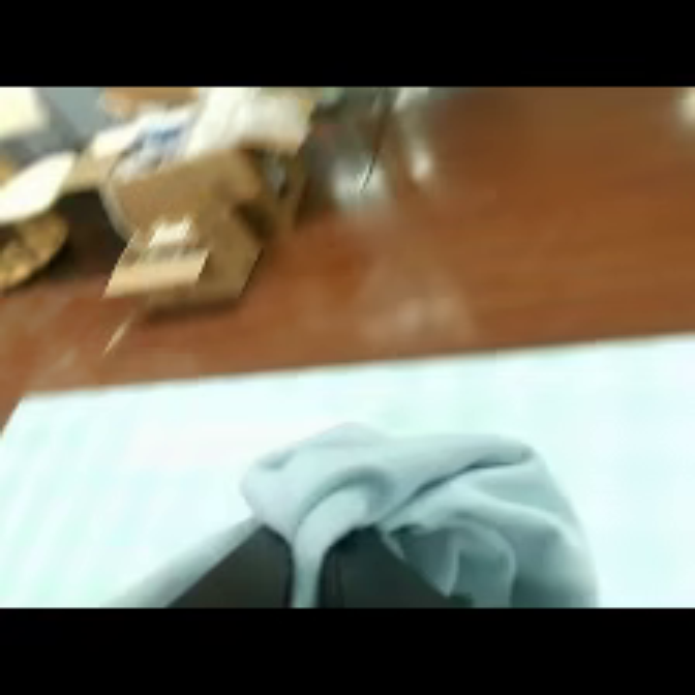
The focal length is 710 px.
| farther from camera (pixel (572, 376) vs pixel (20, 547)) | pixel (20, 547) |
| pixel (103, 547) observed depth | 79.6 cm |
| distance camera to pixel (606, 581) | 54.5 cm |
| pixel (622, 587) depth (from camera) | 53.6 cm |
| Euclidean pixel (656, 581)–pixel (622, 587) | 2.4 cm |
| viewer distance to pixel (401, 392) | 75.9 cm |
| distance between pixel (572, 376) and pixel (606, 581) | 21.2 cm |
